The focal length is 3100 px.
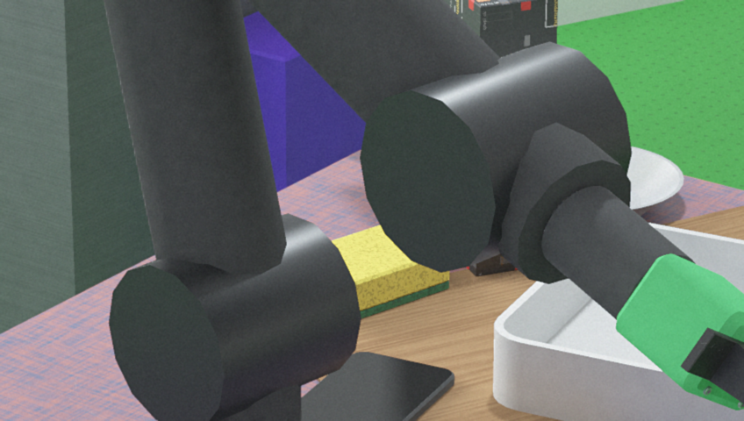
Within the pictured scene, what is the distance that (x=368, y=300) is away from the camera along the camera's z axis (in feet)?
7.115

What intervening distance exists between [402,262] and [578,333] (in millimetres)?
138

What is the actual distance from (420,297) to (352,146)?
5.952ft

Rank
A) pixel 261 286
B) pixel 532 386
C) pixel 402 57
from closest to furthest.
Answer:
pixel 402 57 < pixel 261 286 < pixel 532 386

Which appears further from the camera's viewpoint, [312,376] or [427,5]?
[312,376]

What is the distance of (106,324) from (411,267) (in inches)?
8.57

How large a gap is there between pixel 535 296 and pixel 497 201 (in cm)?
47.0

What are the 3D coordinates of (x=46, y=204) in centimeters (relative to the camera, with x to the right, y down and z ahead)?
(-40.2, -0.7, 383.3)

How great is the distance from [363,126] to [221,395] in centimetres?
225.7

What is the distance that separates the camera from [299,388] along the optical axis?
185.0 centimetres

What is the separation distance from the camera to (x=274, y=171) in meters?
3.910

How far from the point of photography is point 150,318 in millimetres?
1804

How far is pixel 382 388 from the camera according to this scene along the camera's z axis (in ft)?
6.727

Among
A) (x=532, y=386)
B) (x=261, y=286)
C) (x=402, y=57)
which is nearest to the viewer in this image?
(x=402, y=57)

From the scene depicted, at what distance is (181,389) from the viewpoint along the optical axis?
1.801 metres

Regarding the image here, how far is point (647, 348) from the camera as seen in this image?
1571 millimetres

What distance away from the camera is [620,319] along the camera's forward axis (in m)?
1.585

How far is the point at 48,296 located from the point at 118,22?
2.134 m

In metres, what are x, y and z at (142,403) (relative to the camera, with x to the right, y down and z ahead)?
(-0.136, 0.114, 1.832)

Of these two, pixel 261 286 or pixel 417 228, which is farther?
pixel 261 286

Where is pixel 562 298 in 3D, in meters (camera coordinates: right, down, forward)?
(0.132, 0.061, 2.145)

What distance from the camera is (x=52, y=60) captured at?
374.9 cm
